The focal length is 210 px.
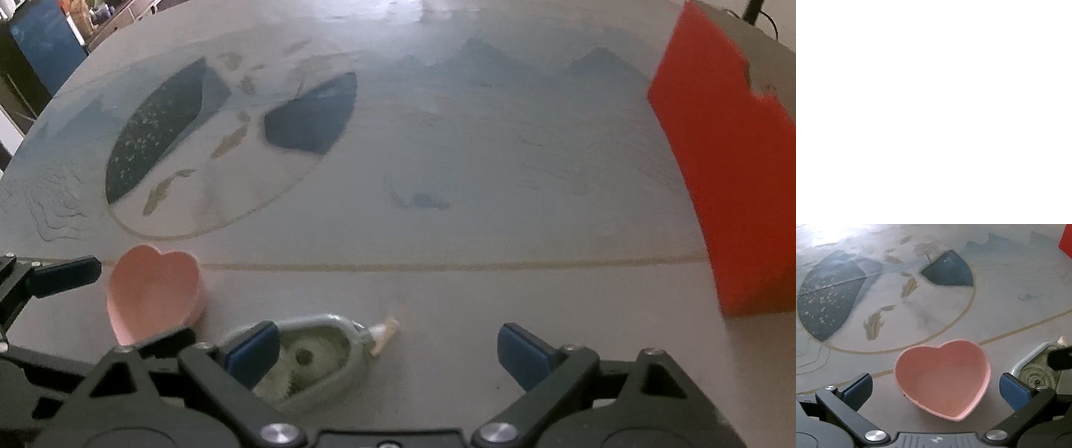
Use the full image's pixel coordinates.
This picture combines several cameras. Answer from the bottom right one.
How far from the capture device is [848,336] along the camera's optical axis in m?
0.191

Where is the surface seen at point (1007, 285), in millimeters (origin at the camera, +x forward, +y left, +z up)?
(250, -95, 65)

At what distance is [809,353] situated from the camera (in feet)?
0.576

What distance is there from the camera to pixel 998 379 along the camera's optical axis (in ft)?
0.555

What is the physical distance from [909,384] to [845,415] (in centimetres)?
7.1

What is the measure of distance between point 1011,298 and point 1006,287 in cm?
2.1

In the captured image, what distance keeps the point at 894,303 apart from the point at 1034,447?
196 millimetres

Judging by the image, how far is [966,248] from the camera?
0.995ft

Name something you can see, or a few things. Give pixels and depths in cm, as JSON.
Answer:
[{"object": "dispenser", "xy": [1032, 369], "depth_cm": 16.3}, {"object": "painted mat", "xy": [883, 280], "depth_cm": 24.5}, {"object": "pink heart-shaped dish", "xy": [943, 377], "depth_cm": 14.9}]

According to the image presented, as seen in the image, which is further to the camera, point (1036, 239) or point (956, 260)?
point (1036, 239)

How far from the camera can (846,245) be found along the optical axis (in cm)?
30.0

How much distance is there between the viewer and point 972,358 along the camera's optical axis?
15.2cm

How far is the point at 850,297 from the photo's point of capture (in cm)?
22.4

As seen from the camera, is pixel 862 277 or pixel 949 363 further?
pixel 862 277

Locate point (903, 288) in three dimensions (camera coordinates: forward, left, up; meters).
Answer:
(0.236, 0.036, 0.056)

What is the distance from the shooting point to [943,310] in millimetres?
217

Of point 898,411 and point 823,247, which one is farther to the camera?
point 823,247

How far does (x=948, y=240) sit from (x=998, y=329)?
193 mm
